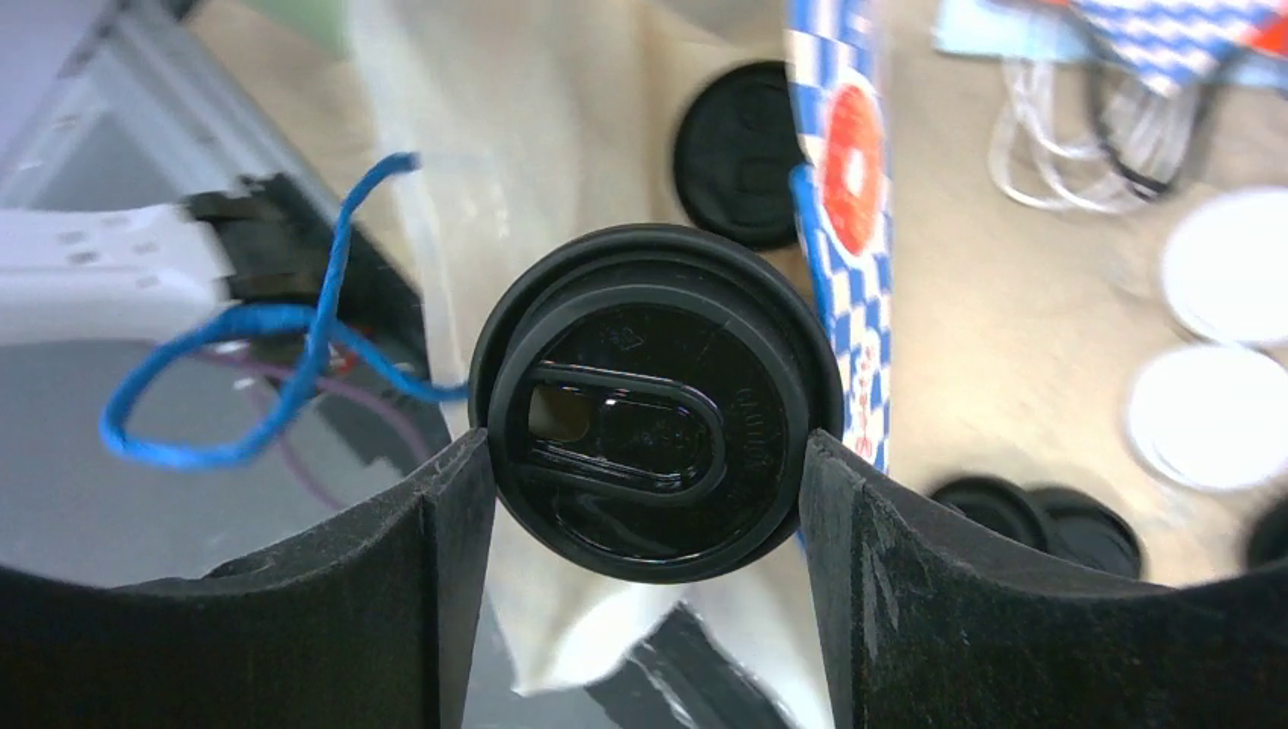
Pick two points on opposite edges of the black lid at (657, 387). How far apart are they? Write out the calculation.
True span ≈ 8.0 cm
Edge pixels: (577, 562), (725, 242)
Span in pixels = √((725 − 577)² + (562 − 242)²) = 353 px
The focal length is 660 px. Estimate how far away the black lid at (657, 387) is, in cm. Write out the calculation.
Depth = focal length × true span / span in pixels = 660 × 8.0 / 353 = 15.0 cm
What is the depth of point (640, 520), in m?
0.15
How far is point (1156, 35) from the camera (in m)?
0.37
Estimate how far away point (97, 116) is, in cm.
54.5
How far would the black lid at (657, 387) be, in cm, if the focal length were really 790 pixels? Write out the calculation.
Depth = focal length × true span / span in pixels = 790 × 8.0 / 353 = 17.9 cm
